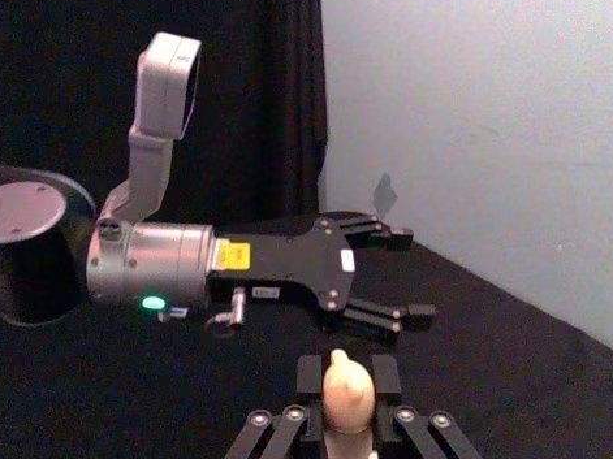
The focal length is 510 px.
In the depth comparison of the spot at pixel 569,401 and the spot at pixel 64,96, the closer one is the spot at pixel 569,401.
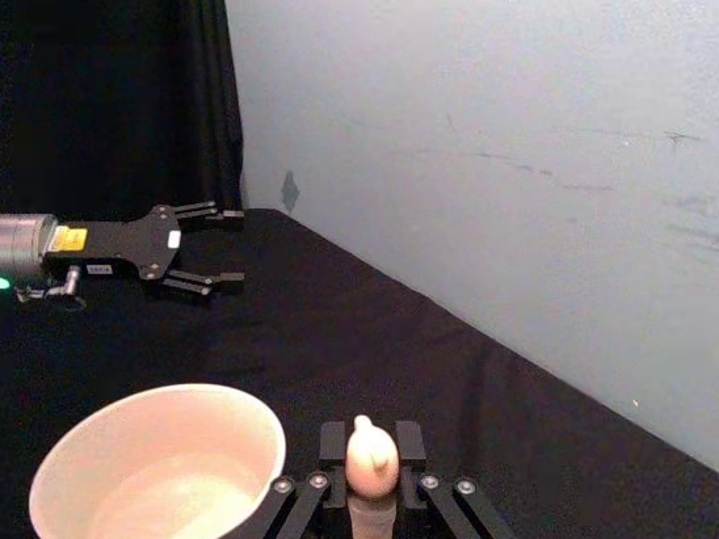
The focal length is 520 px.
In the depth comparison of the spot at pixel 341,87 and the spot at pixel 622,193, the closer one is the spot at pixel 622,193.
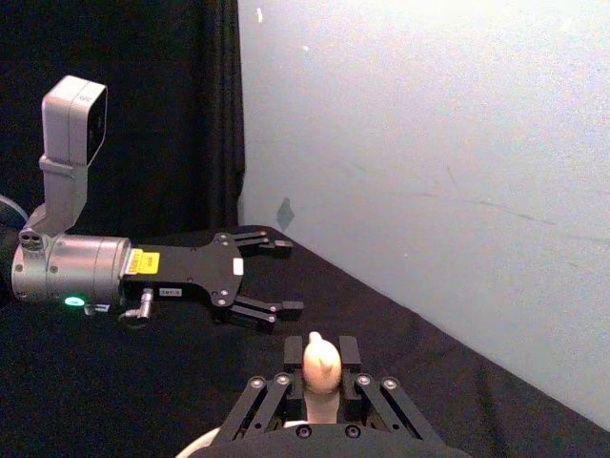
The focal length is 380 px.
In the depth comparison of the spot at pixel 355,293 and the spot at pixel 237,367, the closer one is the spot at pixel 237,367.
